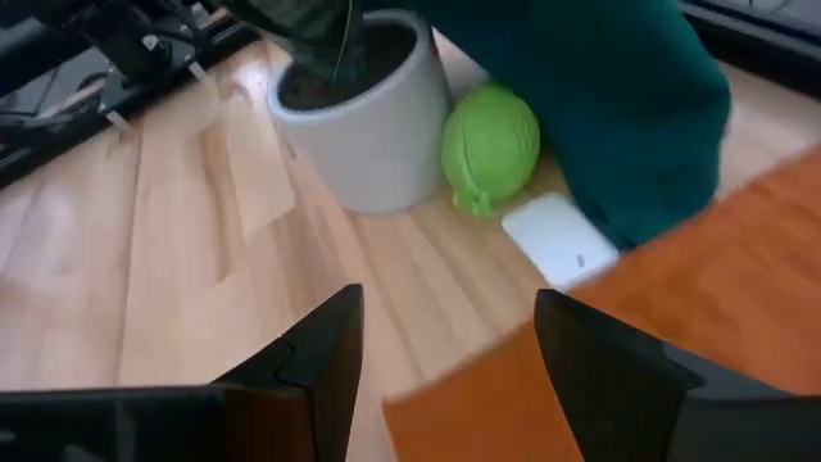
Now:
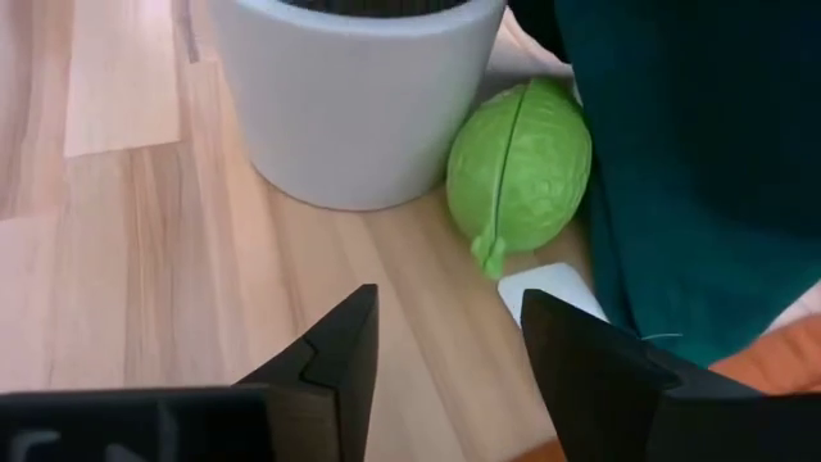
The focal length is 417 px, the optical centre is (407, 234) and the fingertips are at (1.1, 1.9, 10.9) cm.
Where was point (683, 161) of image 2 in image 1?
[583, 93]
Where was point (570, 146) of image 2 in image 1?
[507, 117]
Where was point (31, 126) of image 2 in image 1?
[225, 229]
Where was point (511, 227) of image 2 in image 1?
[487, 181]
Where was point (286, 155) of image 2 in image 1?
[349, 189]
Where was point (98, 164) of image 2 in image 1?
[260, 235]
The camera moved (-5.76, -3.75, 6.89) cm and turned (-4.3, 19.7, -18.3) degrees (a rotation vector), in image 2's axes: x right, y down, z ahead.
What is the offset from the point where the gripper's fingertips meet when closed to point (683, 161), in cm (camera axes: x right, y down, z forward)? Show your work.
Match in image 1: (583, 93)
Lens distortion: small
With the camera's turn undone = (583, 93) rotated by (4.3, -19.7, 18.3) degrees = (471, 109)
Shift in x = 471 - 683 = -212 px
Pixels from centre = 471 - 407 = 64 px
Depth = (focal length · move right - pixels from centre · move ahead) / shift = (417 · (-5.76) - 64 · 6.89) / (-212) = (-2401.92 - 440.96) / (-212) = -2842.88 / (-212) = 13.4 cm
Right of the camera = (x - centre x) · depth / focal length = (683 - 407) · 13.4 / 417 = 8.9 cm
Down from the camera = (y - centre y) · depth / focal length = (161 - 234) · 13.4 / 417 = -2.3 cm
Offset = (right, down, depth) - fingertips = (8.9, -2.3, 13.4) - (1.1, 1.9, 10.9) = (7.8, -4.2, 2.5) cm
Would closing now pinch that exact spot? no
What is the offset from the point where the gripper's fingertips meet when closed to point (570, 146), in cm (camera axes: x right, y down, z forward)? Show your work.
Match in image 1: (507, 117)
Lens distortion: small
With the camera's turn undone = (507, 117) rotated by (4.3, -19.7, 18.3) degrees = (401, 102)
Shift in x = 401 - 570 = -169 px
Pixels from centre = 401 - 407 = -6 px
Depth = (focal length · move right - pixels from centre · move ahead) / shift = (417 · (-5.76) - (-6) · 6.89) / (-169) = (-2401.92 - (-41.34)) / (-169) = -2360.58 / (-169) = 14.0 cm
Right of the camera = (x - centre x) · depth / focal length = (570 - 407) · 14.0 / 417 = 5.5 cm
Down from the camera = (y - centre y) · depth / focal length = (146 - 234) · 14.0 / 417 = -3.0 cm
Offset = (right, down, depth) - fingertips = (5.5, -3.0, 14.0) - (1.1, 1.9, 10.9) = (4.4, -4.9, 3.1) cm
Would closing now pinch that exact spot? no
